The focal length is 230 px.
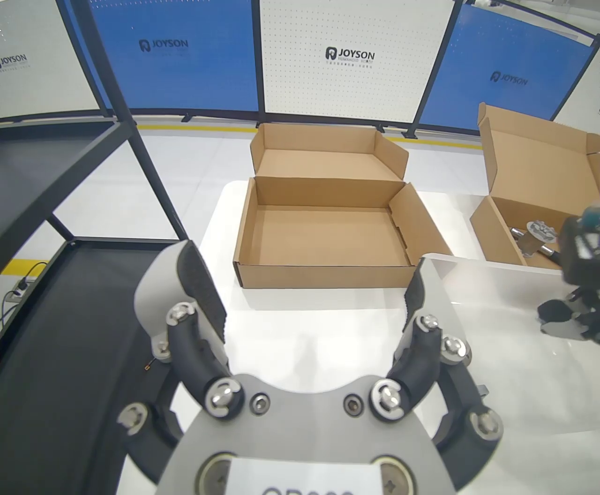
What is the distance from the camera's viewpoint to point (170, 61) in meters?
1.531

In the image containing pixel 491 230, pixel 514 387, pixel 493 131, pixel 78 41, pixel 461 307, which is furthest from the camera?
pixel 78 41

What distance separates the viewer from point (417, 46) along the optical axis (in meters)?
1.437

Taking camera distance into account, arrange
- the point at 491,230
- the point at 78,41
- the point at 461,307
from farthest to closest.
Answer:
1. the point at 78,41
2. the point at 491,230
3. the point at 461,307

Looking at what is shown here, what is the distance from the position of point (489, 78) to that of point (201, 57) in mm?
2154

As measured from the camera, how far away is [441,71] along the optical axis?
1569 mm

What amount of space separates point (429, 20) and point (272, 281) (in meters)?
2.041

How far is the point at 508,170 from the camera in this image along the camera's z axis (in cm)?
47.5

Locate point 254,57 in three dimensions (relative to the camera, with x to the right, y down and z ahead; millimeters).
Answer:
(-314, -1343, 1515)

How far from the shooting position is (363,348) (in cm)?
30.4

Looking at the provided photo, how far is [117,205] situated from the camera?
1.331 m

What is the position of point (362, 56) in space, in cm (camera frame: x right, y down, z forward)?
(43.8, -133.1, 148.8)

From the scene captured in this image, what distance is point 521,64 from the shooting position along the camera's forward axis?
147.4 centimetres

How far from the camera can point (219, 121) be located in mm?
1924

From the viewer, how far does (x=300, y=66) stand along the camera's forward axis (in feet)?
5.036

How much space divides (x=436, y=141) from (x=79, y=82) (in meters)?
3.102

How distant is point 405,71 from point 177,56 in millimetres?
1642

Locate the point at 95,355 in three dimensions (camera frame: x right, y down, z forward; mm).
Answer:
(-418, 219, 433)

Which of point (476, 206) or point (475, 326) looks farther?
point (476, 206)

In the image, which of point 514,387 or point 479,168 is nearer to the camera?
point 514,387

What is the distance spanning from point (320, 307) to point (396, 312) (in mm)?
117

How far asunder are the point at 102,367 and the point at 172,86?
2024 millimetres
